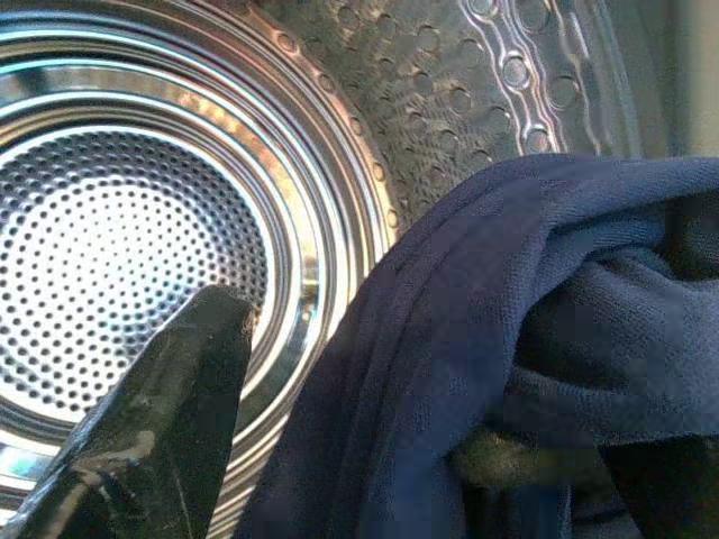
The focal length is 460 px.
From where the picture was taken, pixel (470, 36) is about 33.6 cm away.
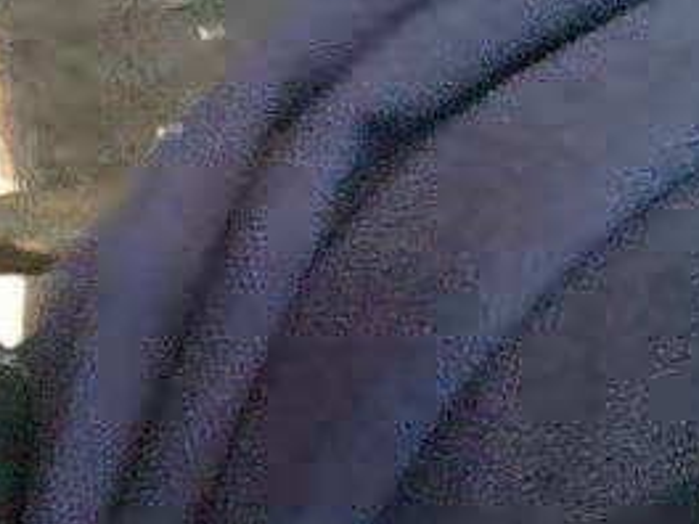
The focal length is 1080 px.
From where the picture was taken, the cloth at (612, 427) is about 6.3 cm away.
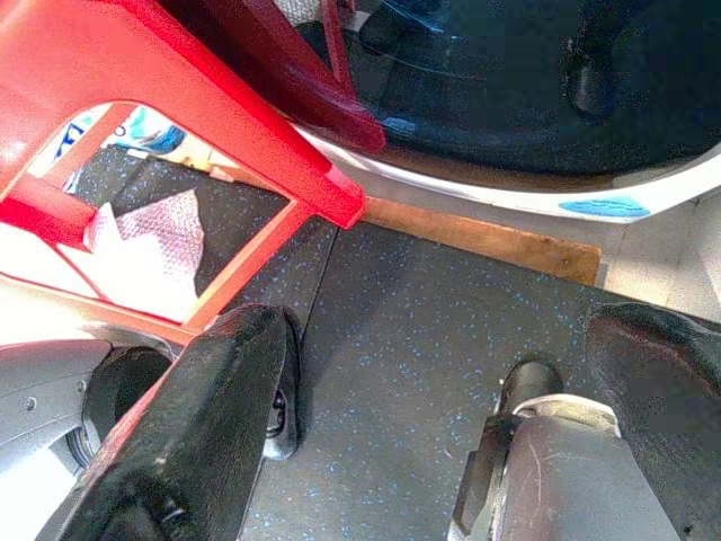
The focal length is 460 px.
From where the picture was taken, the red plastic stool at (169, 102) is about 33.4 cm away.
